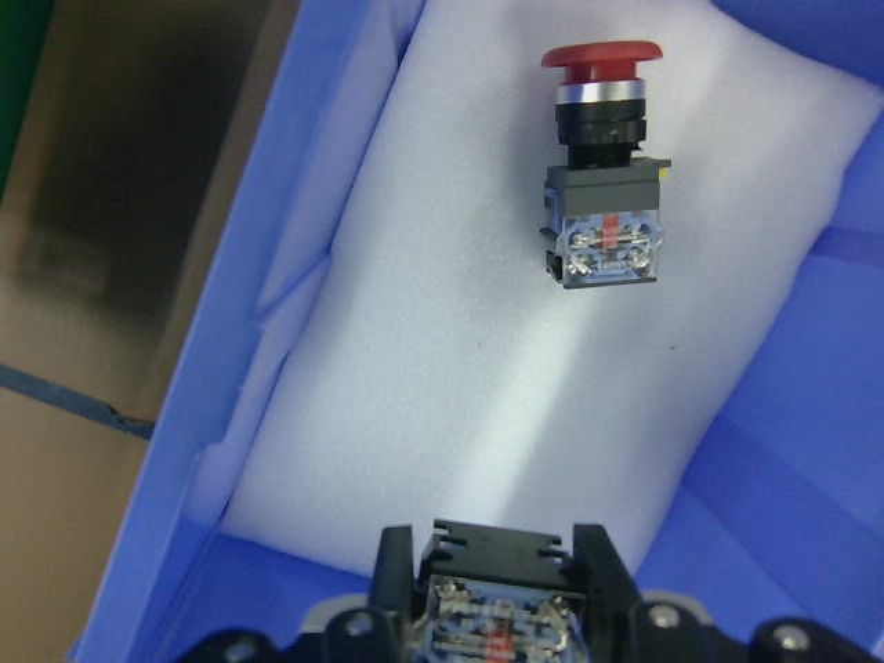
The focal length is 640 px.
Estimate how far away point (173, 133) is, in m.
0.249
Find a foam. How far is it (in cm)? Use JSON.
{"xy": [452, 387], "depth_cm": 26.8}
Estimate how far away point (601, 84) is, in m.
0.210
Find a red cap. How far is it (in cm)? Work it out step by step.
Pixel: (602, 61)
Edges: (547, 66), (660, 57)
Apparent size = √((660 - 547)² + (66 - 57)²) = 113 px
Physical size ≈ 3.7 cm
Depth = focal length × physical size / apparent size = 640 × 3.7 / 113 = 21.0 cm
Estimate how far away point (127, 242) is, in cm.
25.8
